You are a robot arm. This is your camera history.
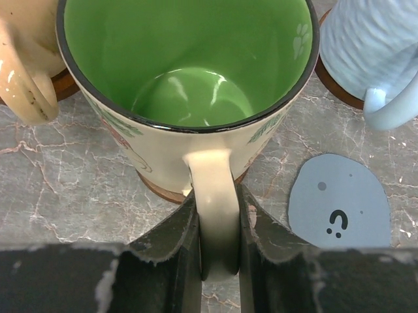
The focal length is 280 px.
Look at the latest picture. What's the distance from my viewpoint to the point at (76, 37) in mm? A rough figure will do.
116
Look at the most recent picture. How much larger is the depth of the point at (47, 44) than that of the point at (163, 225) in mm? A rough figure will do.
75
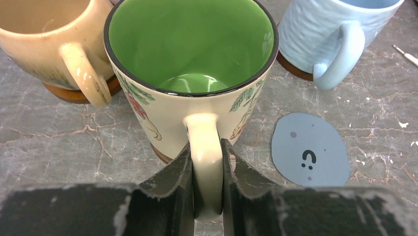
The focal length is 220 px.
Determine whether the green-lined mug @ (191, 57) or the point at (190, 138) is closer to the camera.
point at (190, 138)
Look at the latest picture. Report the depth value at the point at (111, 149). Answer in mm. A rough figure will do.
222
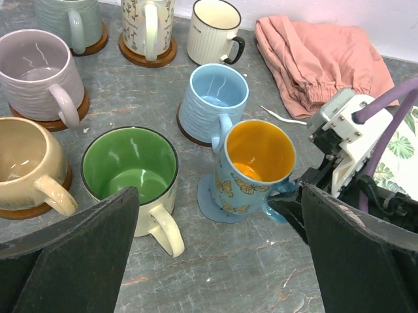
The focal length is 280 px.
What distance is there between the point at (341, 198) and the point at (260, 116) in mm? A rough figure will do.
317
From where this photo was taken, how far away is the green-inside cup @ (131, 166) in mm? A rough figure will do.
400
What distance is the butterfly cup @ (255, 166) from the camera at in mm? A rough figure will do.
407
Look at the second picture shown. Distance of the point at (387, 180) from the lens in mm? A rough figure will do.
216
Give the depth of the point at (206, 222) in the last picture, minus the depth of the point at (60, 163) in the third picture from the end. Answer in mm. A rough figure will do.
206
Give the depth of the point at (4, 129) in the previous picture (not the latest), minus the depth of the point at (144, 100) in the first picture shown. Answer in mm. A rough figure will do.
34
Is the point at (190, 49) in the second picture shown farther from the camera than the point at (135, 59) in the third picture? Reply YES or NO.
NO
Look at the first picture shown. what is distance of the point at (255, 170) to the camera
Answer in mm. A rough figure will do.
214
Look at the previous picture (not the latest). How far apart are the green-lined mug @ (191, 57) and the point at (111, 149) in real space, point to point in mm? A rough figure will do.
124
